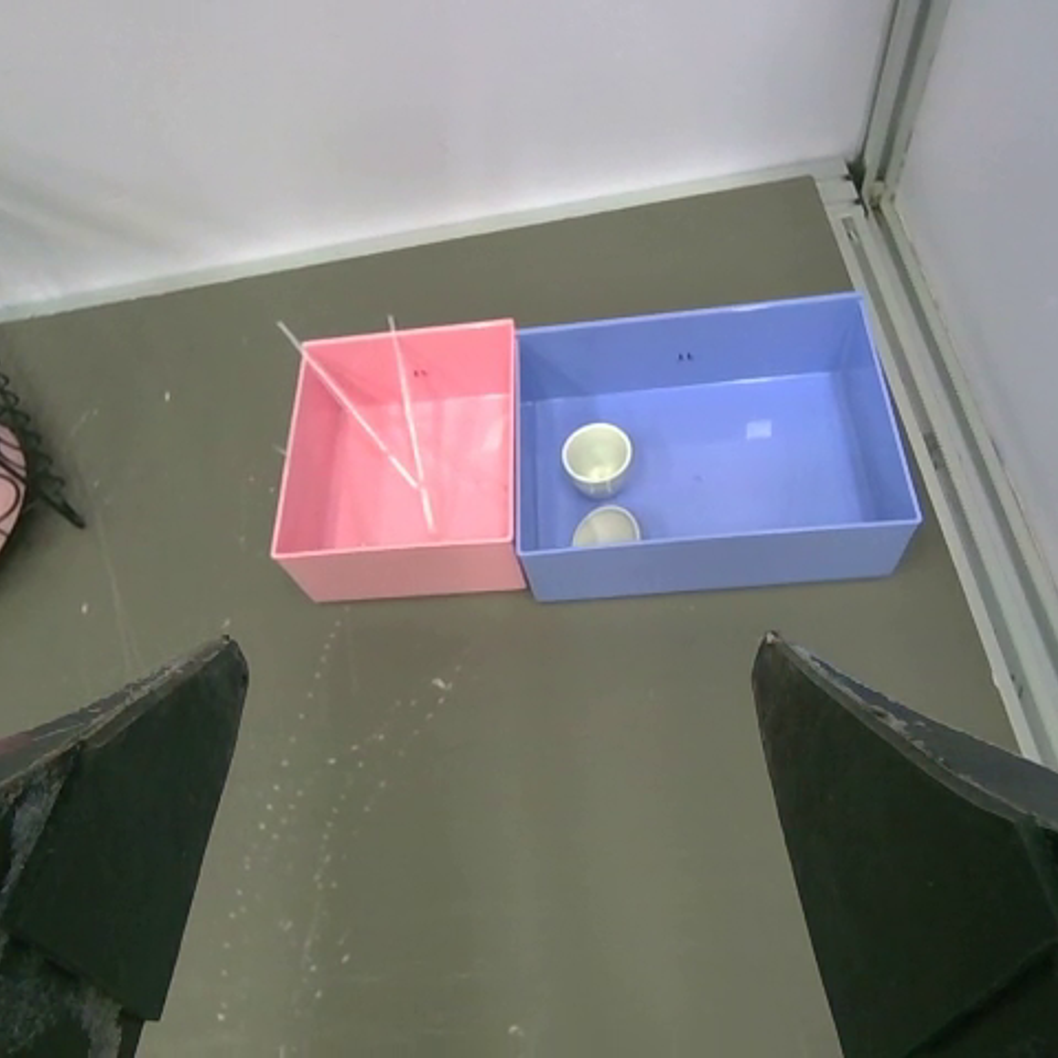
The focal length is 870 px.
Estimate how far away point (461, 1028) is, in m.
0.455
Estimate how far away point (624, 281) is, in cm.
68.0
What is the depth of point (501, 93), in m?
0.659
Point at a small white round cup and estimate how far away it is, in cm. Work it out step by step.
Position in the image: (611, 523)
Edge pixels: (576, 529), (635, 521)
Size in the image = sqrt((635 - 576)^2 + (529 - 521)^2) = 60 px
True size ≈ 3.9 cm
Depth = focal length * true size / size in the image = 870 * 3.9 / 60 = 56.5 cm
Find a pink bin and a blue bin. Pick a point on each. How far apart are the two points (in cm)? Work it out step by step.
Pink bin: at (351, 523), depth ≈ 60.9 cm
Blue bin: at (768, 479), depth ≈ 57.6 cm
Gap in the image plane ≈ 28.6 cm
Depth gap = 60.9 - 57.6 = 3.3 cm
Total distance = sqrt(gap in the image plane^2 + depth gap^2) = sqrt(28.6^2 + 3.3^2) = 28.8 cm
